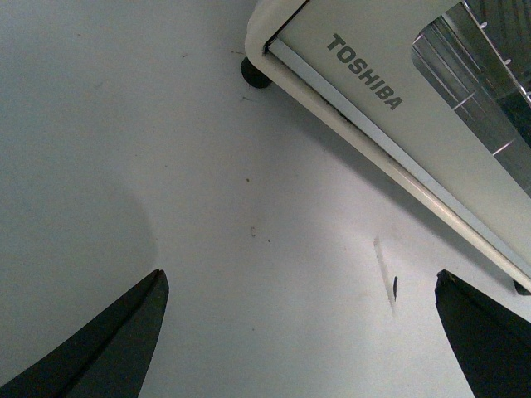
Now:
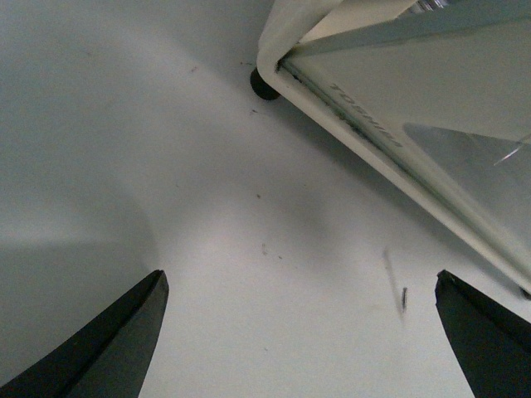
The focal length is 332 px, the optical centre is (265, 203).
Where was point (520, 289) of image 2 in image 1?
[513, 282]
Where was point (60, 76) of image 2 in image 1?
[51, 57]
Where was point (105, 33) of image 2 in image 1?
[96, 17]
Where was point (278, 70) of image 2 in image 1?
[265, 53]
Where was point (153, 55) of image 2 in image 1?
[144, 41]
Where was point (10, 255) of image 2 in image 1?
out of view
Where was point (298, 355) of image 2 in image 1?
[287, 337]
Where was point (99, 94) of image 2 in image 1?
[89, 76]
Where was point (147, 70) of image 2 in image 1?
[137, 55]
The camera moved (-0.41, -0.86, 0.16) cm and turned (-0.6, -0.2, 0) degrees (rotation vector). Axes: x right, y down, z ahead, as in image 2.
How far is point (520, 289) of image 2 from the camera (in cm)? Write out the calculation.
Same point in image 1: (513, 282)
Lens distortion: small
Corrected for the turn = (513, 282) rotated by (0.6, 0.2, 0) degrees = (514, 279)
Parallax in y = 279 - 289 = -10 px
Pixels from centre = 279 - 203 = 76 px
Depth = (focal length * move down - pixels from centre * move ahead) / parallax = (332 * (-0.86) - 76 * 0.16) / (-10) = (-285.52 - 12.16) / (-10) = -297.68 / (-10) = 29.8 cm
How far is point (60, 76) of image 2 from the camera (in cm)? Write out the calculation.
Same point in image 1: (51, 57)
Lens distortion: small
Corrected for the turn = (51, 57) rotated by (0.6, 0.2, 0) degrees = (52, 53)
Parallax in y = 53 - 76 = -23 px
Pixels from centre = 53 - 203 = -150 px
Depth = (focal length * move down - pixels from centre * move ahead) / parallax = (332 * (-0.86) - (-150) * 0.16) / (-23) = (-285.52 - (-24)) / (-23) = -261.52 / (-23) = 11.4 cm
